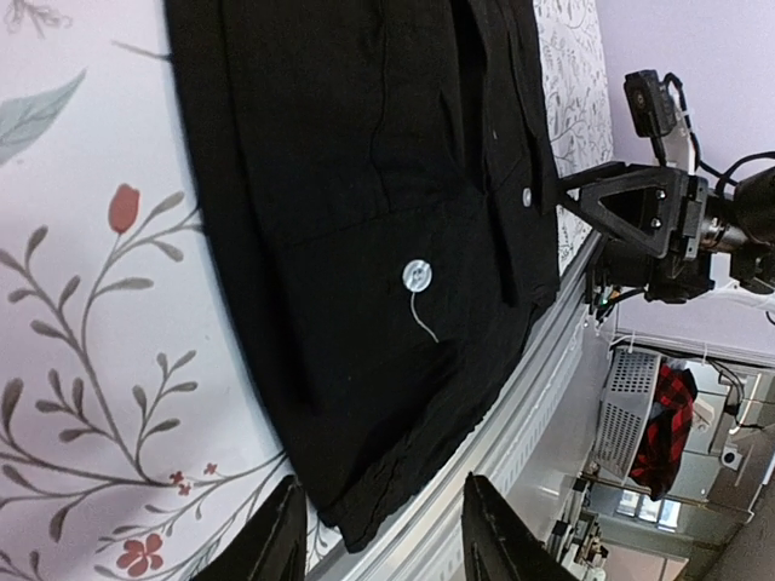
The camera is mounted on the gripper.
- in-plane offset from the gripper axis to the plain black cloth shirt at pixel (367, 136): Left 6 millimeters, up 76 millimeters
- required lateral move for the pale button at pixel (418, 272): Right
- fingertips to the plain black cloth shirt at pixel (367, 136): 104 millimeters
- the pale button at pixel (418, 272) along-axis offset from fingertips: 72 millimeters
